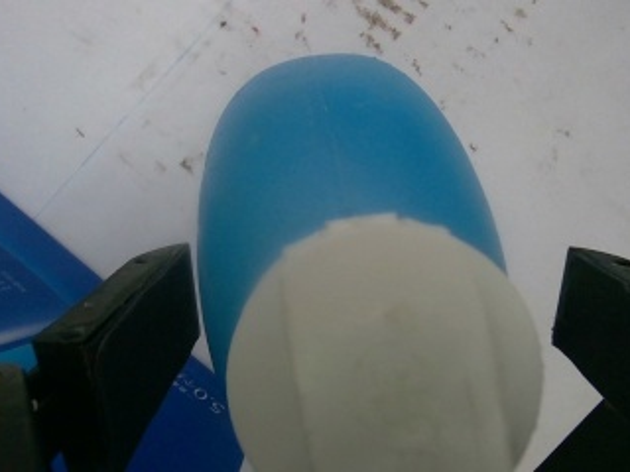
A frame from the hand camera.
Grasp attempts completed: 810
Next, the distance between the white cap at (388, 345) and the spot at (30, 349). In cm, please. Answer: Approximately 15.7 cm.
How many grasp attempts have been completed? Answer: 810 grasp attempts
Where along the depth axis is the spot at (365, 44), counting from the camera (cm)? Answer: The depth is 22.4 cm.
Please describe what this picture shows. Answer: The picture shows a close view of a rounded blue object with a large white cap, situated between two black gripper fingers above a white surface marked with brown specks.
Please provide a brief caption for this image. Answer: Blue object with white cap between gripper fingers
